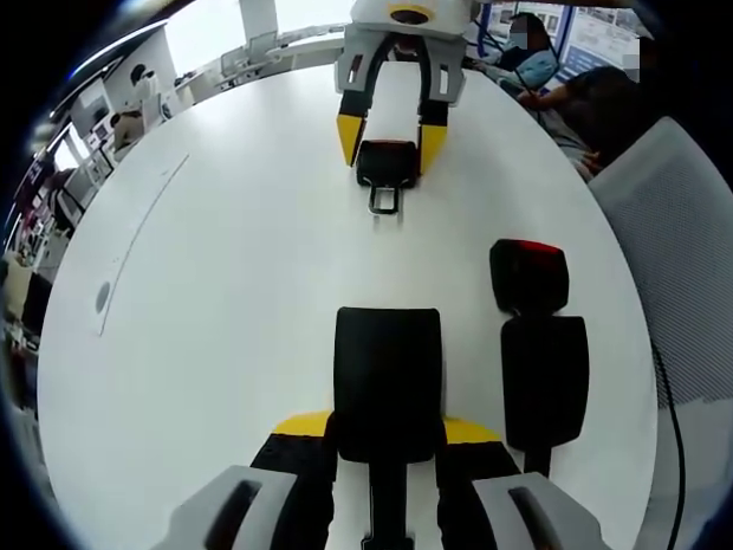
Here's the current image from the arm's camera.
measured depth of the point at (227, 453) ... 11cm.
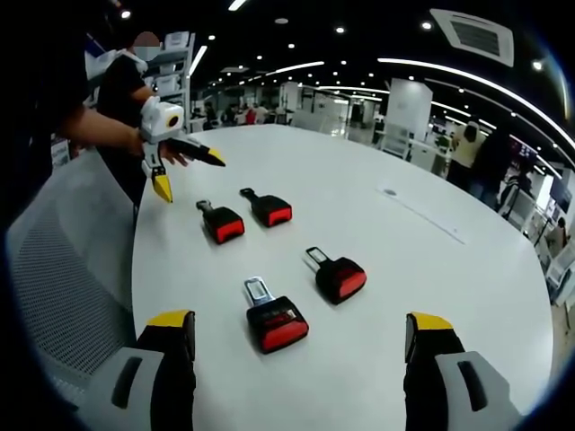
measured depth of the point at (239, 184) ... 46cm.
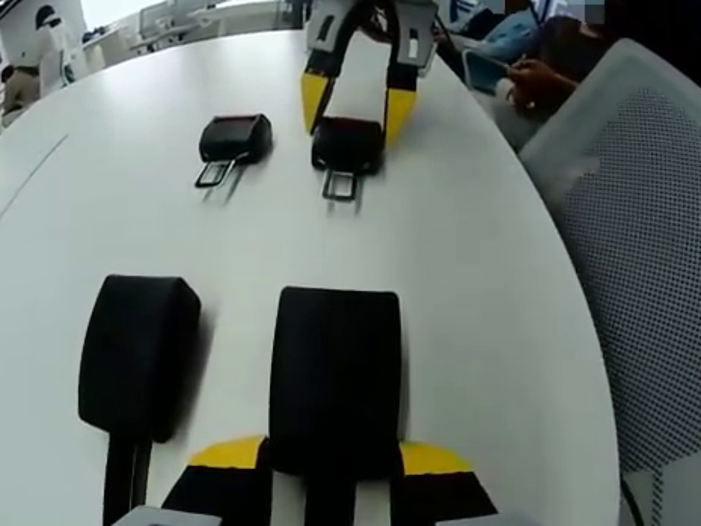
measured depth of the point at (240, 79) ... 35cm.
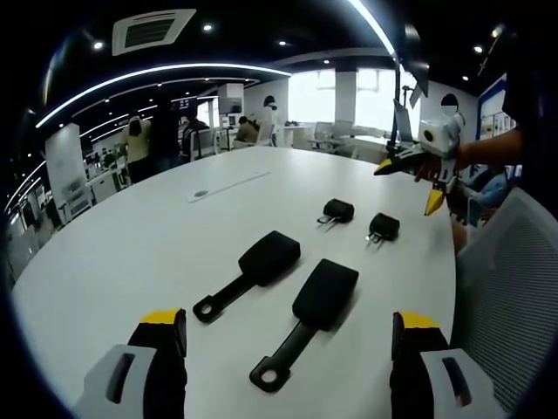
measured depth of the point at (308, 222) ... 34cm.
